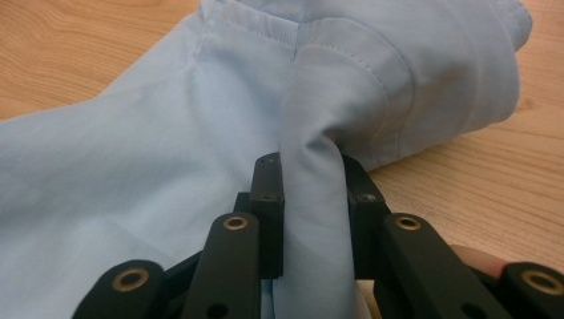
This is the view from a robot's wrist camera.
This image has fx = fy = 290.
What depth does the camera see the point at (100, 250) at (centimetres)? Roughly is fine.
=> 10
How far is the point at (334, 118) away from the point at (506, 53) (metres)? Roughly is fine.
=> 0.05
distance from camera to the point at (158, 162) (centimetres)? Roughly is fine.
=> 11
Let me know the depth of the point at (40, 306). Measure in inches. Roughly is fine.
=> 4
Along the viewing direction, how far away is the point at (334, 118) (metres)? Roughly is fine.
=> 0.08
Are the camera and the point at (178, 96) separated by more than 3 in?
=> Yes
